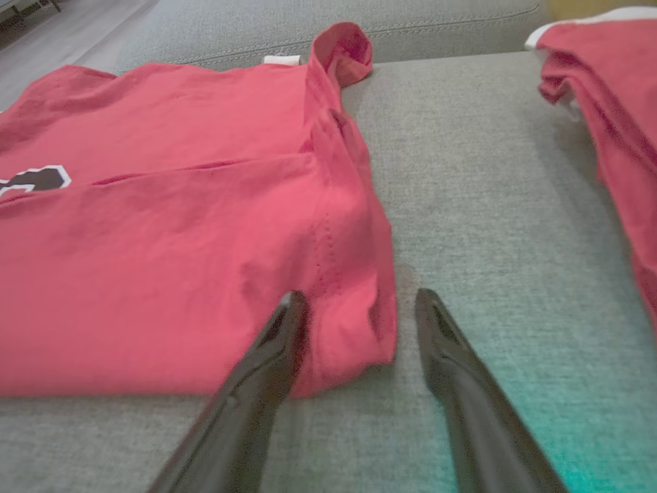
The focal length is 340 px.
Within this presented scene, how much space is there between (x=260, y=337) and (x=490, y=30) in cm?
41.8

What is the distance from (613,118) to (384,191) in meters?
0.073

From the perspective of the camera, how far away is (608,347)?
0.080m

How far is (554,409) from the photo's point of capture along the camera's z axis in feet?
0.242

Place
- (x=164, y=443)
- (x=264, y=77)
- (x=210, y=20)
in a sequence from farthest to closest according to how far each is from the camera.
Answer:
(x=210, y=20), (x=264, y=77), (x=164, y=443)

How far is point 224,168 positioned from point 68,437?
0.098 meters

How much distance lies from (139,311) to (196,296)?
0.060 ft

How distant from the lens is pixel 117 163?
6.72 inches

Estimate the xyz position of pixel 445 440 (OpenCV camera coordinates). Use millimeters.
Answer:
(27, 45, 73)

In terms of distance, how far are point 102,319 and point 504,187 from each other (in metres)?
0.145

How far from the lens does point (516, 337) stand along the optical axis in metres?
0.086

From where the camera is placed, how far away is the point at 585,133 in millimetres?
140

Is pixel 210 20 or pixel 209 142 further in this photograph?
pixel 210 20

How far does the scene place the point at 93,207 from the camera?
0.137 meters

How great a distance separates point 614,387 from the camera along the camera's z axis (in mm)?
74

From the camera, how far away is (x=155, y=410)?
0.090 metres

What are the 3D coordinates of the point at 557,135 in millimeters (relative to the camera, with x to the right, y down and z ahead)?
(99, -48, 141)

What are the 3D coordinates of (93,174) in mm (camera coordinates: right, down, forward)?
(-109, -33, 166)

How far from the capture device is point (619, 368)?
7.7cm

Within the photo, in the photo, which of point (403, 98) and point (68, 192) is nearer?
point (68, 192)

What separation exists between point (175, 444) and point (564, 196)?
0.476ft

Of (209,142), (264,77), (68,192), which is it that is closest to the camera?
(68,192)

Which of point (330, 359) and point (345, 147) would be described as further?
point (345, 147)
